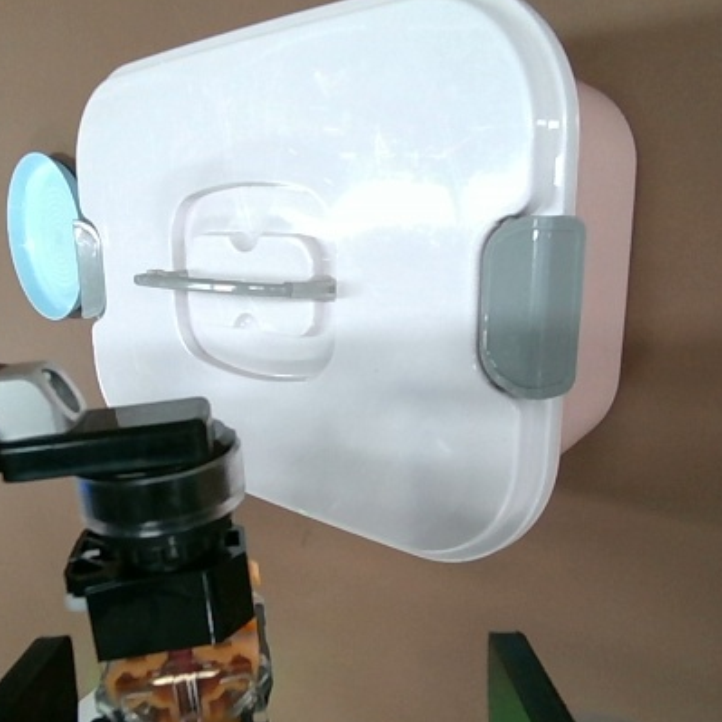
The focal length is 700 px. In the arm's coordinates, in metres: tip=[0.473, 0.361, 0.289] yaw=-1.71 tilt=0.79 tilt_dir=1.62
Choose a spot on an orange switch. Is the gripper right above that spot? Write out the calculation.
Orange switch: at (171, 634)
Going straight down, the gripper lands at: (282, 646)
Error right in the image ≈ 0.004 m
Error up in the image ≈ 0.021 m
Image right, in the arm's axes = (cos(yaw), sin(yaw)) = (cos(-1.71), sin(-1.71)) = (-0.139, -0.990)
Image up, in the arm's axes = (-sin(yaw), cos(yaw)) = (0.990, -0.139)
Move = error right × image right + error up × image up = 0.004 × (-0.139, -0.990) + 0.021 × (0.990, -0.139) = (0.020, -0.007) m
Target = tip + move = (0.473, 0.361) + (0.020, -0.007) = (0.493, 0.354) m
Distance to move = √(0.020² + (-0.007)²) = 0.021 m
Lined up (within 0.02 m)? 0.021 ≥ 0.02, so no
